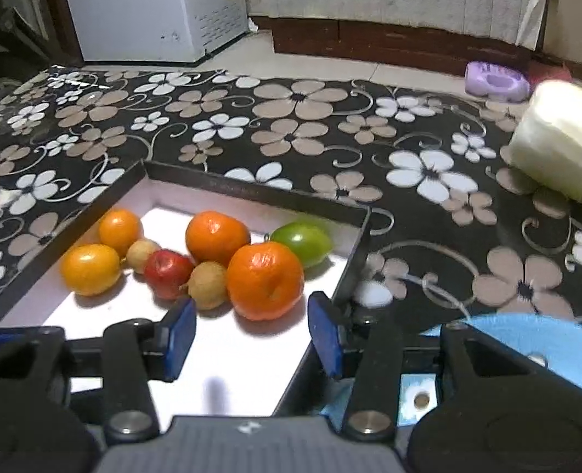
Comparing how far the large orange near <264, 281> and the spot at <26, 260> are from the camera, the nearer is the large orange near <264, 281>.
